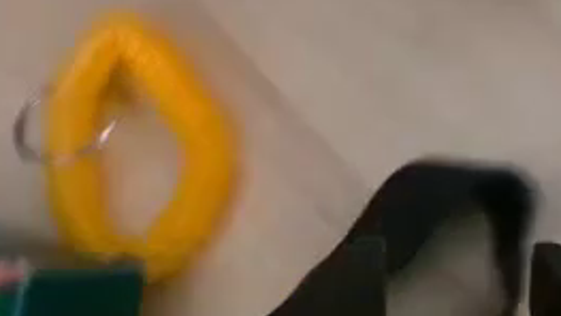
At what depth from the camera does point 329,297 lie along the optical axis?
0.083 m

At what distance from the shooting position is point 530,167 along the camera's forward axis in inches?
5.13

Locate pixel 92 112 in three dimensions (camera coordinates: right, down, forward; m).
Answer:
(-0.043, -0.011, 0.168)

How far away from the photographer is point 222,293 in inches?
6.04

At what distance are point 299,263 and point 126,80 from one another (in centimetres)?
6.1

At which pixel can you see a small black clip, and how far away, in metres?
(444, 259), 0.134 metres

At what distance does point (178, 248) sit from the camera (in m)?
0.153

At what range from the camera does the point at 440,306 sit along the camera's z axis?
133 millimetres

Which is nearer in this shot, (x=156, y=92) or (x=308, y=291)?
(x=308, y=291)

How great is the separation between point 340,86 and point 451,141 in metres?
0.027

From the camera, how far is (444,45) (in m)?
0.141

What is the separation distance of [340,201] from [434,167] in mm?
22

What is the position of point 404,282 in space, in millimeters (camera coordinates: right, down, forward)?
(25, 25, 137)

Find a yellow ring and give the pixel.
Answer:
(135, 141)

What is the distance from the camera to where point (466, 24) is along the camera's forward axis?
139 millimetres

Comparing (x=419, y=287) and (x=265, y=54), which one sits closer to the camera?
(x=419, y=287)

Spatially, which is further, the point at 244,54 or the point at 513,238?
the point at 244,54

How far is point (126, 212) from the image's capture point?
16.5 centimetres

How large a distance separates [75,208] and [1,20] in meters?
0.060
